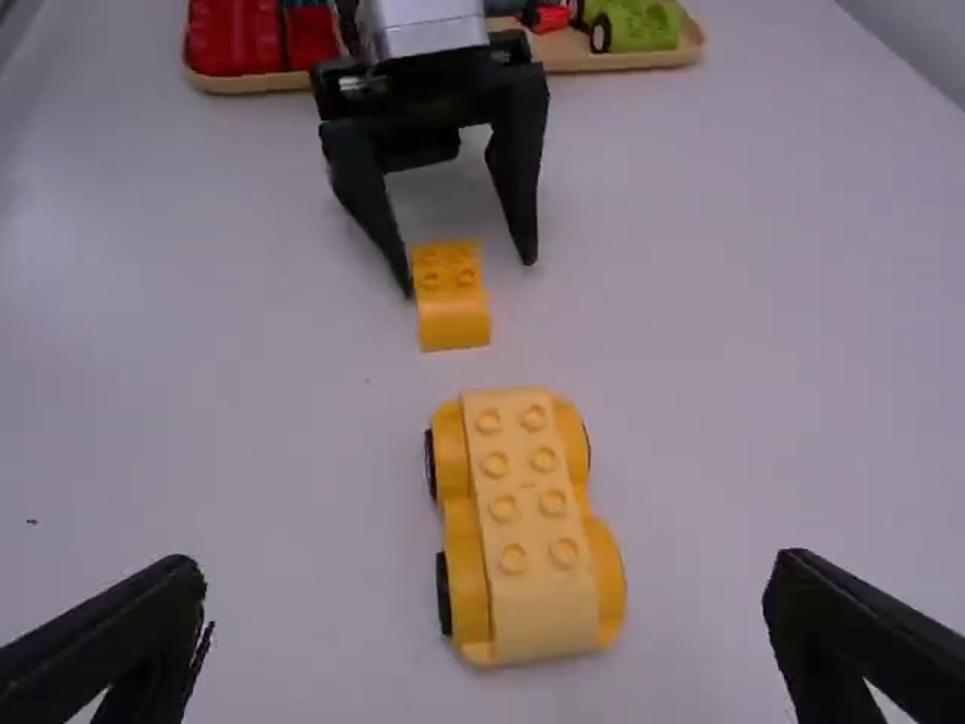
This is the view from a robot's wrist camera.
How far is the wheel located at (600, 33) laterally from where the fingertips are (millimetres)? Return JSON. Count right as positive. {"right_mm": 82}
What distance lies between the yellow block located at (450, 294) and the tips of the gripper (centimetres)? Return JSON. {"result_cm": 18.5}
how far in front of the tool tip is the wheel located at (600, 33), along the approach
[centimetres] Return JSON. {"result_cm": 41.8}
